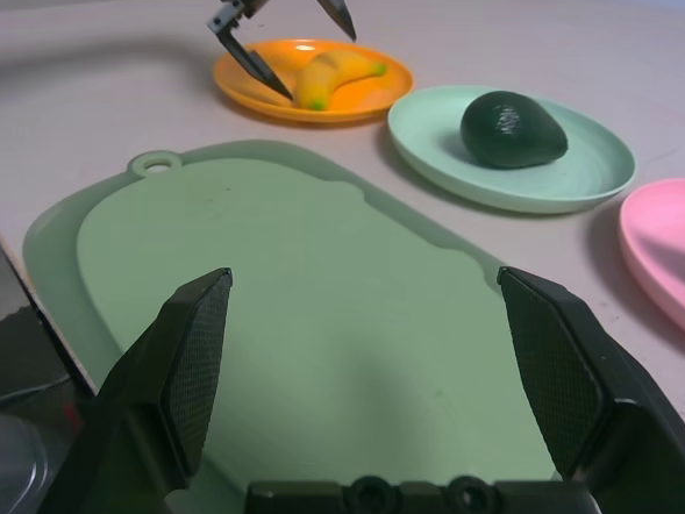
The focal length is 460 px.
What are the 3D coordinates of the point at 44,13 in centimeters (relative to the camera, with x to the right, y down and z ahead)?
(-37.3, -30.6, 55.6)

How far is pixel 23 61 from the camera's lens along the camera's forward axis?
1.439 ft

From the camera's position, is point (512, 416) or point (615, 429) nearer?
point (615, 429)

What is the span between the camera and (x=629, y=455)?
0.08m

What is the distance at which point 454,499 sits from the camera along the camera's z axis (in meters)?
0.06

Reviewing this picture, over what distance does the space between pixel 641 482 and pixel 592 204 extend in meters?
0.27

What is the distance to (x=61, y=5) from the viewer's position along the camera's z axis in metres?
0.59

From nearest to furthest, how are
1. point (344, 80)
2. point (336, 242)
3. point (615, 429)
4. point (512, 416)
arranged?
1. point (615, 429)
2. point (512, 416)
3. point (336, 242)
4. point (344, 80)

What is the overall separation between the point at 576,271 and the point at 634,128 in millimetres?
239

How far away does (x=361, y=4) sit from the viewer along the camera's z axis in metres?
0.69

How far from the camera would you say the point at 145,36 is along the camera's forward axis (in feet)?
1.73

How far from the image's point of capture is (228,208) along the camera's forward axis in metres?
0.29

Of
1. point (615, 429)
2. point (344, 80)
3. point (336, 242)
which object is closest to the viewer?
point (615, 429)

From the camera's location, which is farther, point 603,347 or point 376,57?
point 376,57

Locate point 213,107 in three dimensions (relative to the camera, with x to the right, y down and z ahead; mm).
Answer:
(-116, -134, 405)

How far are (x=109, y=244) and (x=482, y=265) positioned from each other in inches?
8.54

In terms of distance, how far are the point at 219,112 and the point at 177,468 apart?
1.198 feet

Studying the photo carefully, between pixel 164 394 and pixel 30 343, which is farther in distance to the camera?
pixel 30 343

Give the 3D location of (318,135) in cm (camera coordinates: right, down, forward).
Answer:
(-2.1, -10.1, 38.2)

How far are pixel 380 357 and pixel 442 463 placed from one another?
0.05 m

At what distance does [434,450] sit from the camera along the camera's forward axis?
185 mm

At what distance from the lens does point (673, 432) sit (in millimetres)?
71

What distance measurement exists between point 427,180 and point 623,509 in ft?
0.92
